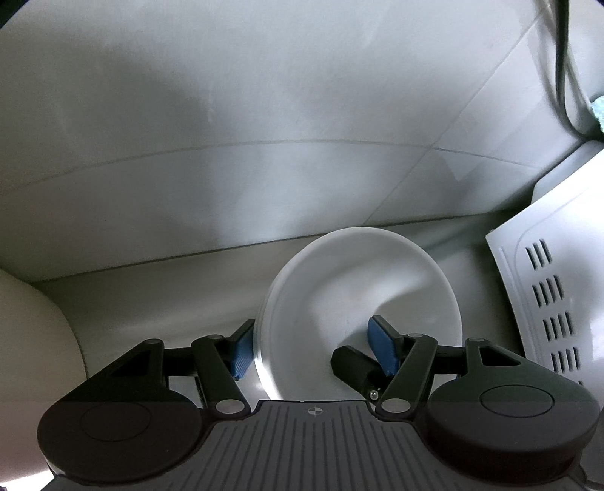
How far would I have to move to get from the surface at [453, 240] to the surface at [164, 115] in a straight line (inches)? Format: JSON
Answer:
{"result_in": 11.6}
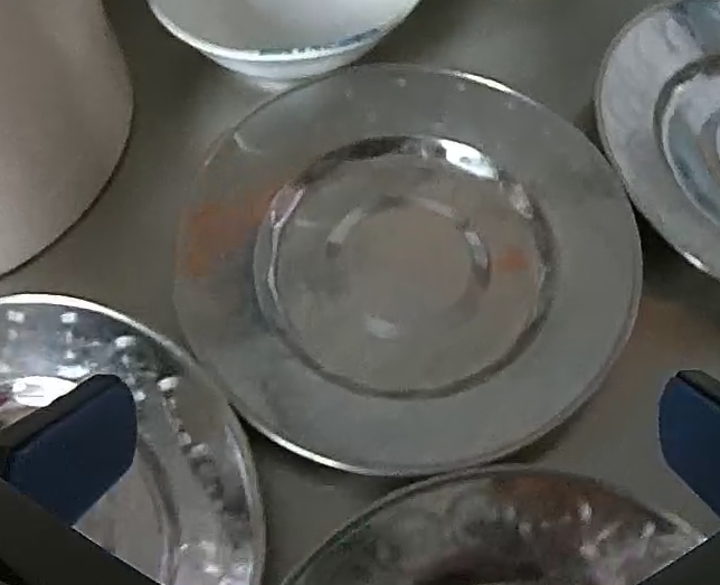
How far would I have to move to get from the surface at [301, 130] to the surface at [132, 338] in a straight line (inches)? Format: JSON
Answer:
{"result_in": 3.6}
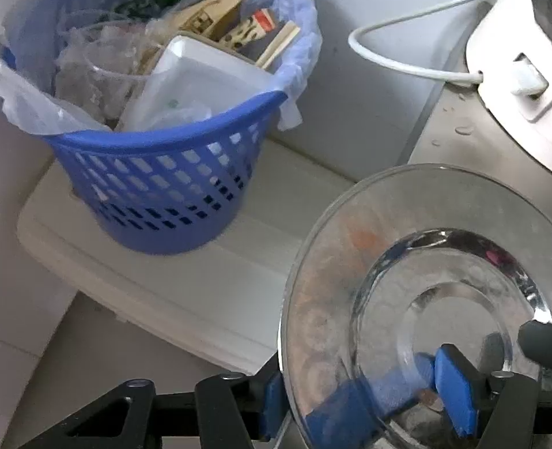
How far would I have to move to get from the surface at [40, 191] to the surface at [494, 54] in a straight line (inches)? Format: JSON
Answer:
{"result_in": 21.2}
